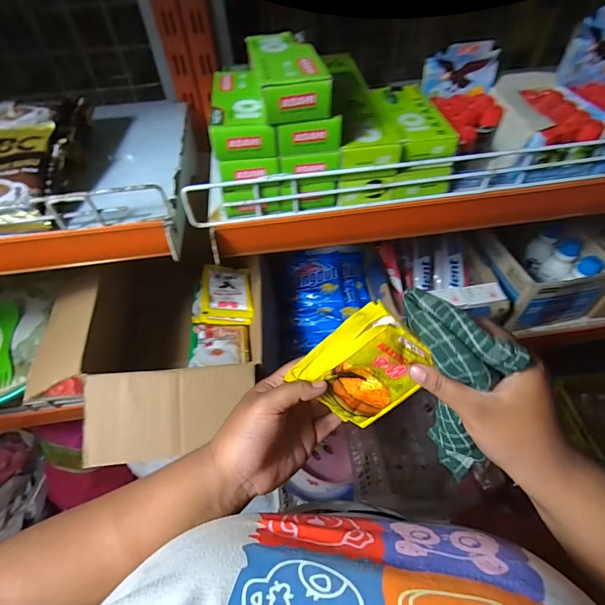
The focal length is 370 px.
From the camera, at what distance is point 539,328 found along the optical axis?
2.119 ft

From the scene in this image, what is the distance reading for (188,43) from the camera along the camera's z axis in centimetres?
52.0

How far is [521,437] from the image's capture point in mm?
257

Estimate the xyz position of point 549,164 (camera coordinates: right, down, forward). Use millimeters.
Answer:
(251, -140, 375)

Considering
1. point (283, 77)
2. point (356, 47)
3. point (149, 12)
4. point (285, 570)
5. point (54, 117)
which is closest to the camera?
point (285, 570)

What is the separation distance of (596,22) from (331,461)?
1204mm

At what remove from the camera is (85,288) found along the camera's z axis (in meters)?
0.53

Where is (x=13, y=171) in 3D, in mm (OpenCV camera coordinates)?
(-285, -129, 365)

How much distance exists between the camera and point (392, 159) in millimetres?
333

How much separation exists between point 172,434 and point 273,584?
0.909 feet

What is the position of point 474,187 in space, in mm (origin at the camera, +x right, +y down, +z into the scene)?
(176, -118, 379)

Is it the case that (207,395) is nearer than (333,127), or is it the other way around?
(333,127)

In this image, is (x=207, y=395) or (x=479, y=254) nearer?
(x=207, y=395)

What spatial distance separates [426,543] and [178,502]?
181 mm

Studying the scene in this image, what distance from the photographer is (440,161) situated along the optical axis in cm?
34.8

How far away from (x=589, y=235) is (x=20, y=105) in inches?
31.86

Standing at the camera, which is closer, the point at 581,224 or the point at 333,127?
the point at 333,127

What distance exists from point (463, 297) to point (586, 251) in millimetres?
241

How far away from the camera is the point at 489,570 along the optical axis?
20.7 cm

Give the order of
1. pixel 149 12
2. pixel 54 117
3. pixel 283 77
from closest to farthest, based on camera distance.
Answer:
pixel 283 77 < pixel 54 117 < pixel 149 12

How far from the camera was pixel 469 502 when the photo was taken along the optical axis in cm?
108.3

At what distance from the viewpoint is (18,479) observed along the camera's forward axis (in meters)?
1.10

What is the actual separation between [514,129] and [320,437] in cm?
36.3
